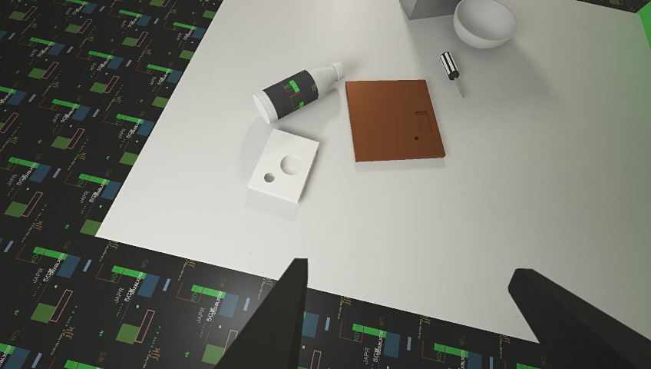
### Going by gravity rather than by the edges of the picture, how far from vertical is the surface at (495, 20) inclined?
39 degrees

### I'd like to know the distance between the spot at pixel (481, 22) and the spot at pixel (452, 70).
17.7 cm

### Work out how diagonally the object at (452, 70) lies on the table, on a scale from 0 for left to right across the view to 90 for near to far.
79 degrees

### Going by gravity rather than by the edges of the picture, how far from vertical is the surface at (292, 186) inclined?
90 degrees

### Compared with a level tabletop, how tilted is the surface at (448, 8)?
90 degrees

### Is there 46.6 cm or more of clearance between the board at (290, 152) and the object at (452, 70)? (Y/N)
N

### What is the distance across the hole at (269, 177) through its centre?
1.6 cm

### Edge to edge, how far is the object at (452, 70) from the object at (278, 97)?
20.8 cm

